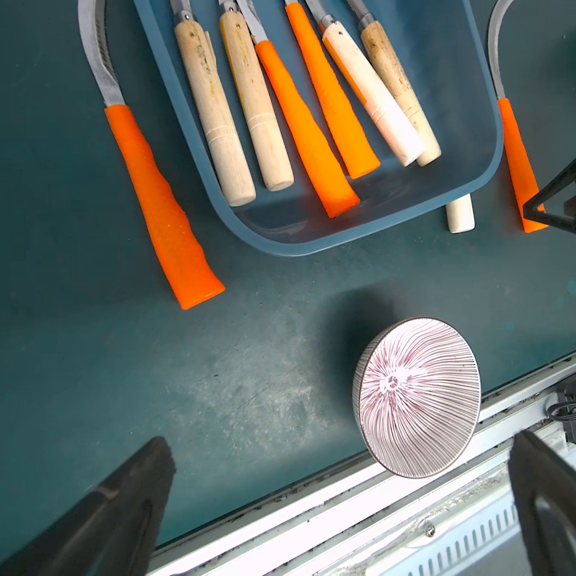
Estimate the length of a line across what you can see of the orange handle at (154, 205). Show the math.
Real span ~ 14.1 cm
Opposite edges: (107, 117), (204, 300)
Span in pixels = sqrt((204 - 107)**2 + (300 - 117)**2) = 207 px
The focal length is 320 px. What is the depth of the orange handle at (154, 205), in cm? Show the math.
Distance from the camera = focal length * real span / span in pixels = 320 * 14.1 / 207 = 21.8 cm
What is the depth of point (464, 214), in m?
0.319
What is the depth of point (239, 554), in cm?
24.6
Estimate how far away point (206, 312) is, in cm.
24.9
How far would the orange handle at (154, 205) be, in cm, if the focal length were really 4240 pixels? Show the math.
Distance from the camera = focal length * real span / span in pixels = 4240 * 14.1 / 207 = 288.8 cm
